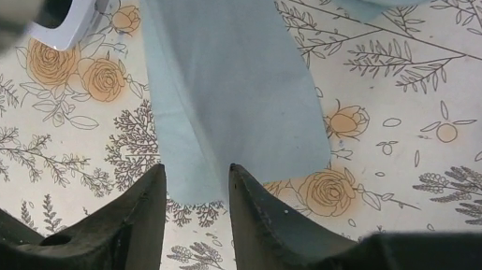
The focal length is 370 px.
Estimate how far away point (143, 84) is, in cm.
22.1
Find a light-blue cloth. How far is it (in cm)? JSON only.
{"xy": [236, 101], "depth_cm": 19.7}
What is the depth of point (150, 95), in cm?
22.1
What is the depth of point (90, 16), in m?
0.21
